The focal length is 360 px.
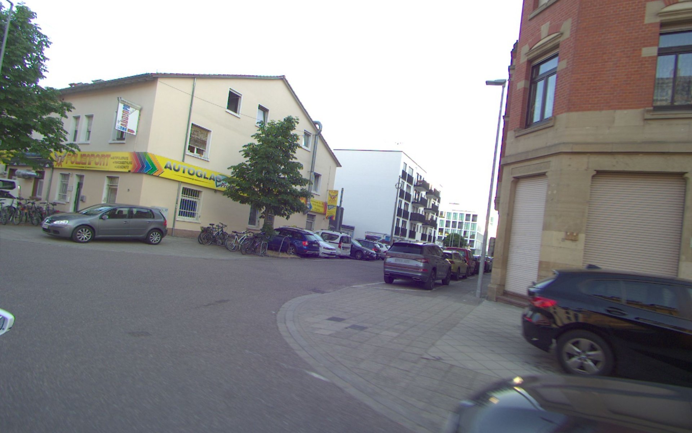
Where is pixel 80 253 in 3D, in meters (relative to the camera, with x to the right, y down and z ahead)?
(-8.21, 0.80, 10.95)

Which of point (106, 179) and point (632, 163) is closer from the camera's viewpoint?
point (632, 163)

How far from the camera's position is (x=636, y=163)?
8768mm

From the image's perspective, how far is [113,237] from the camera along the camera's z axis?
44.5 feet

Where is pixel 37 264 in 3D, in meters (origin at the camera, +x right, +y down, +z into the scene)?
(-6.99, 0.83, 8.02)

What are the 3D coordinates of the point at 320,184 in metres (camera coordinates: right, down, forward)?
(-2.44, -3.59, 31.65)

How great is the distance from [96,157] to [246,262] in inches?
489

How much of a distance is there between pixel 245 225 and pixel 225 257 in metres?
9.06

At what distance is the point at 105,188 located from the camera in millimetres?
19710

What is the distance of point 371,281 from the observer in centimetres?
1428

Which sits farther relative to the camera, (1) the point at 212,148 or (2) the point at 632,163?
(1) the point at 212,148

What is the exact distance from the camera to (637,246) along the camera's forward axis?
880 centimetres

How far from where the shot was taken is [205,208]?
69.9 feet

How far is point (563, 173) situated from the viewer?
9501mm

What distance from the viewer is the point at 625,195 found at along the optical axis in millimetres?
8992

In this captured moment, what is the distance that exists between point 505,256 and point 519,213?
52.8 inches

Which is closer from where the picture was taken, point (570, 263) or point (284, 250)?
point (570, 263)

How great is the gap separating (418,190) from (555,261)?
5617 centimetres

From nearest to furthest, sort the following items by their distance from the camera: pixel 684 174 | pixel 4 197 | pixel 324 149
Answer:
pixel 684 174, pixel 4 197, pixel 324 149

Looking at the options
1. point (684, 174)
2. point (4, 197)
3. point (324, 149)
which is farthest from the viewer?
point (324, 149)

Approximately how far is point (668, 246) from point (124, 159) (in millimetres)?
22180

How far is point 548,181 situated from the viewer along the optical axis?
10165mm

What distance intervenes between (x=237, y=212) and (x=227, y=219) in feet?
3.20
